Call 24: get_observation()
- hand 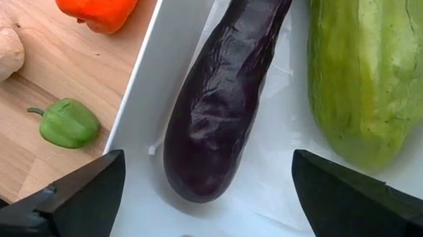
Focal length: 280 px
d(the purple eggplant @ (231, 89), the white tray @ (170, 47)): 3.6 cm.
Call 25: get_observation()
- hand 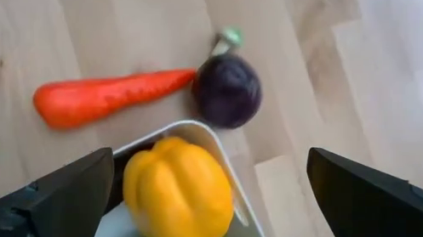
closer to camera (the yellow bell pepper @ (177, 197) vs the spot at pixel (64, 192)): The spot at pixel (64, 192).
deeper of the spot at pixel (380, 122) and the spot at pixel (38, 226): The spot at pixel (380, 122).
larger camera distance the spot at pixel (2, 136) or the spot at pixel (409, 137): The spot at pixel (409, 137).
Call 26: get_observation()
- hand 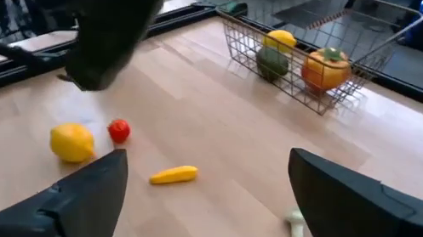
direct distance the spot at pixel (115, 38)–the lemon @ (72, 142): 27.9 cm.
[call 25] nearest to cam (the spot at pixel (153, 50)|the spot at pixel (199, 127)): The spot at pixel (199, 127).
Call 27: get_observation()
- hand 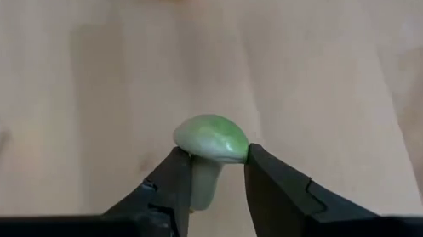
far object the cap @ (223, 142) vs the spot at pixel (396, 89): The spot at pixel (396, 89).
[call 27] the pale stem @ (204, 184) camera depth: 11.4 cm.
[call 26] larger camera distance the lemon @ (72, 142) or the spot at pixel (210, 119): The spot at pixel (210, 119).
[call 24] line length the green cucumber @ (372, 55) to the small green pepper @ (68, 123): 16.5 cm.
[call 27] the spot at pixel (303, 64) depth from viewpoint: 22.2 cm.
